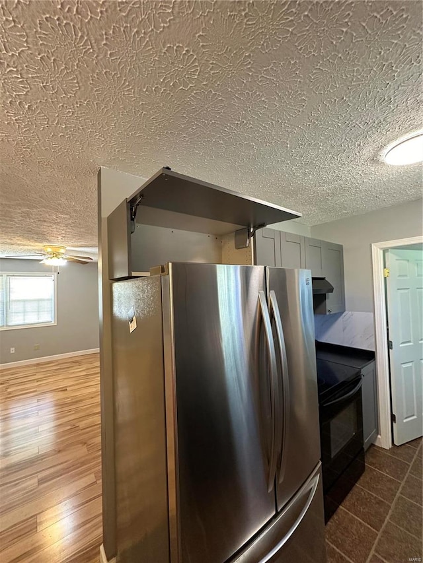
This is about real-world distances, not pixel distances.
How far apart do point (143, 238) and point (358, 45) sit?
3.98 ft

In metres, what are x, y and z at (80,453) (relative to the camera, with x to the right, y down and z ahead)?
(-1.42, 1.87, 2.41)

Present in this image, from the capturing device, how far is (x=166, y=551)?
2.54 feet

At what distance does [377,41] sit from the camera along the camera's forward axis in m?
0.68

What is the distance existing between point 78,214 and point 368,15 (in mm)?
2409

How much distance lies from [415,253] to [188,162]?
2.76m

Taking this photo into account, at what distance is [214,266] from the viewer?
828 millimetres

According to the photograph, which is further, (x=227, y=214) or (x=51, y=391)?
(x=51, y=391)

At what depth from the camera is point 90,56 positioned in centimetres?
68

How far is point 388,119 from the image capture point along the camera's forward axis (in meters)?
1.03

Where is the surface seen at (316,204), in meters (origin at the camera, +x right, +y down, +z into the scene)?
(1.04, -0.76, 2.19)

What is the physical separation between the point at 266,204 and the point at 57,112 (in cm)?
103

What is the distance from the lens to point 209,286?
82cm

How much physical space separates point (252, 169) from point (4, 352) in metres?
6.60

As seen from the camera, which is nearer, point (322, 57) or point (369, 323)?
point (322, 57)

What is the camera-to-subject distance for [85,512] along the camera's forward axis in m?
1.75

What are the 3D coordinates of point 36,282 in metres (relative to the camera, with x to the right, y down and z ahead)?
(-4.36, 0.03, 5.50)

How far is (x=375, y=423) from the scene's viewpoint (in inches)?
91.6

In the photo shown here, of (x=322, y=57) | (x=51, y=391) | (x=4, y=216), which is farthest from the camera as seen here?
(x=51, y=391)

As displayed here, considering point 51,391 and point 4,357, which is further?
point 4,357

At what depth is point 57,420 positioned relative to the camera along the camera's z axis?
3.03 meters

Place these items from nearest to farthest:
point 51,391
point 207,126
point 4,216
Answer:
point 207,126, point 4,216, point 51,391

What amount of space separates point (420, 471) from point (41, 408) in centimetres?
466
